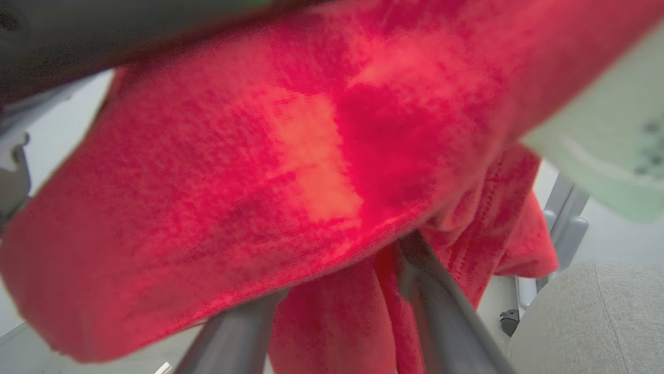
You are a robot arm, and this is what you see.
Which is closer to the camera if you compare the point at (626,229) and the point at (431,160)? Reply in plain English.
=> Depth-wise, of the point at (626,229) and the point at (431,160), the nearer is the point at (431,160).
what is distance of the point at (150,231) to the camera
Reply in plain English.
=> The distance between the lens and the point at (150,231) is 0.069 metres.
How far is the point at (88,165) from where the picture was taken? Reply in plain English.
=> The distance from the camera to the point at (88,165) is 0.066 metres.
